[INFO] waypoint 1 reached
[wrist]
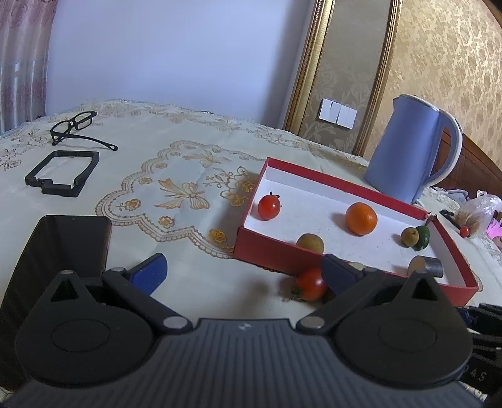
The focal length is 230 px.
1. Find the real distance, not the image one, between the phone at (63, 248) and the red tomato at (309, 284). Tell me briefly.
Straight line: 7.7 in.
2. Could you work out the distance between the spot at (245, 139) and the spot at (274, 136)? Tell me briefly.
Somewhere around 4.6 in.
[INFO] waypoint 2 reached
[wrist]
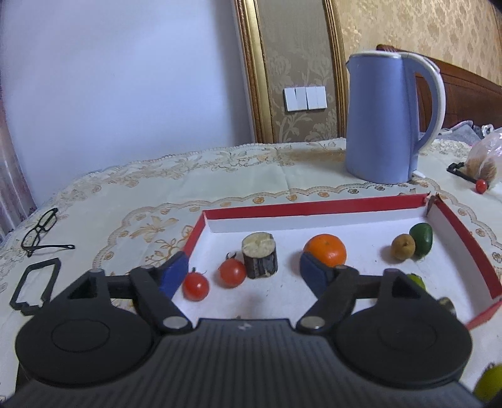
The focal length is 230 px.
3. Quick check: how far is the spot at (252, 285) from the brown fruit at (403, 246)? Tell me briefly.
roughly 6.4 in
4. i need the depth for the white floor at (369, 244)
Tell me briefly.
Maybe 9.4 in.
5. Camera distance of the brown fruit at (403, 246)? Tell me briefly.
It's roughly 7.8 in from the lens.
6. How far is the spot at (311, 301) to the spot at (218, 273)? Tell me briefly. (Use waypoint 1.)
Somewhere around 3.1 in.
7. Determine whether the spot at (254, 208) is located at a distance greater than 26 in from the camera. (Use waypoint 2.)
nope
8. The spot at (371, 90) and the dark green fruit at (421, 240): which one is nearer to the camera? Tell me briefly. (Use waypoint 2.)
The dark green fruit at (421, 240) is closest.
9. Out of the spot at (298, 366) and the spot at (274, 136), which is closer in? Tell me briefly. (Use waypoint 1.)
It looks like the spot at (298, 366) is nearer.
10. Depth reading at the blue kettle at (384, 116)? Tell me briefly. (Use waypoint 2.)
Close to 12.5 in.
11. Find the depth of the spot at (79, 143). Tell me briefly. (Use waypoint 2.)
Roughly 33.1 in.
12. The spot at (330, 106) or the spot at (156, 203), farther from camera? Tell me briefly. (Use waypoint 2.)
That's the spot at (330, 106).
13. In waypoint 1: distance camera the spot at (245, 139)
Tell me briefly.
20.1 in, roughly.
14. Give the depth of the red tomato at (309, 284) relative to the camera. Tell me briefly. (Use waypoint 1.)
That's 6.5 in.
